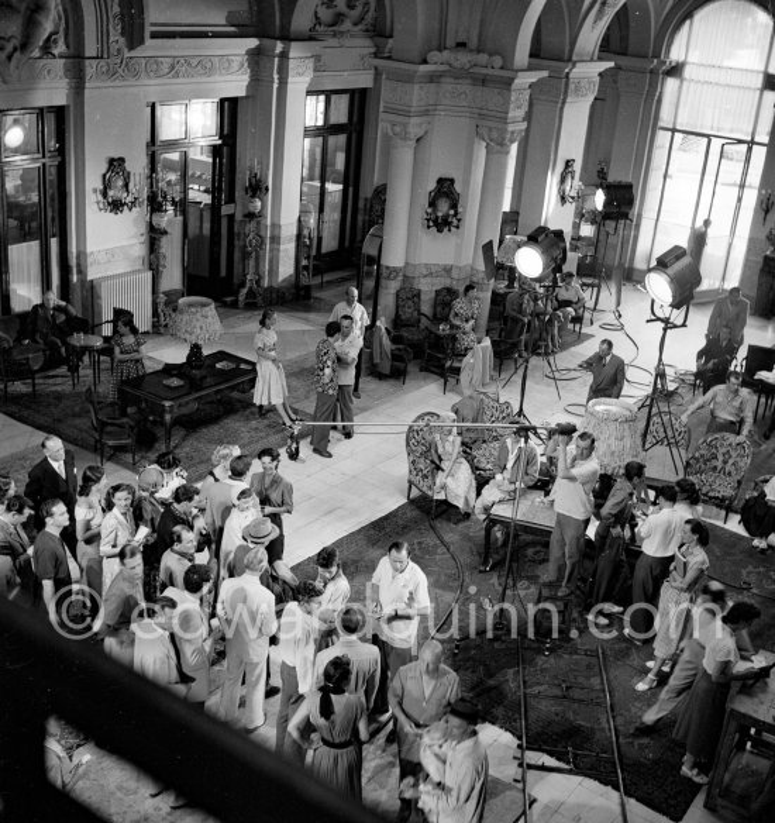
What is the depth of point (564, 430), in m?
8.234
